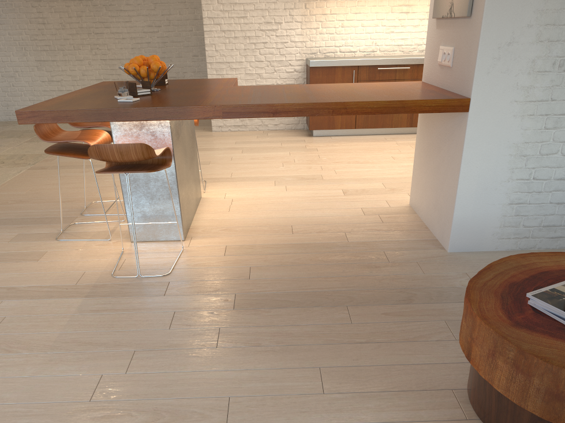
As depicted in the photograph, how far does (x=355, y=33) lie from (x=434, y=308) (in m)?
5.32

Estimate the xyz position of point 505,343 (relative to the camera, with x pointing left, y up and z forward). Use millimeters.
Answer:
(-674, -395, 1474)

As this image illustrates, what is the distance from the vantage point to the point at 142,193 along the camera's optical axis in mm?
3387

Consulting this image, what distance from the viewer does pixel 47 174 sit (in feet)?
17.5

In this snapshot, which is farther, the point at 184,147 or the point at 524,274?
the point at 184,147

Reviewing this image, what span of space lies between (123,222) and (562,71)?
3014mm

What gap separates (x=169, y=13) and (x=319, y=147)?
12.4 feet

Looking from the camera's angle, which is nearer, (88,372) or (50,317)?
(88,372)

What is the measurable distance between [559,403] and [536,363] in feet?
0.44

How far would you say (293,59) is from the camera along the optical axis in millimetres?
7153

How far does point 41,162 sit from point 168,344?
172 inches

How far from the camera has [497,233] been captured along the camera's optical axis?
3.18 m

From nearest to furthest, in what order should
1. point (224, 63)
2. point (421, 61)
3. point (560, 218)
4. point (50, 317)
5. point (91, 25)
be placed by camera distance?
point (50, 317), point (560, 218), point (421, 61), point (224, 63), point (91, 25)

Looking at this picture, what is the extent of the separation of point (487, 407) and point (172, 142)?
7.89 ft

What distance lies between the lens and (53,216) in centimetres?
405

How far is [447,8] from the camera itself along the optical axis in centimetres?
328

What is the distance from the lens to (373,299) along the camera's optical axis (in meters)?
2.64

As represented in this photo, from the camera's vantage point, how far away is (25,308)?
2.63m

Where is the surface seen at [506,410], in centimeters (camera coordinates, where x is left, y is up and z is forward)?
(-76, -66, 161)

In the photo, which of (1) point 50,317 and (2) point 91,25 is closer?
(1) point 50,317

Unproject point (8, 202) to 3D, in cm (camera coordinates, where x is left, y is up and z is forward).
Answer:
(238, 7, 444)

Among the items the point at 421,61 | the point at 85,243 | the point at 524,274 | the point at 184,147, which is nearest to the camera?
the point at 524,274

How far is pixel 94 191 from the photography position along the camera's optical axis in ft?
15.5
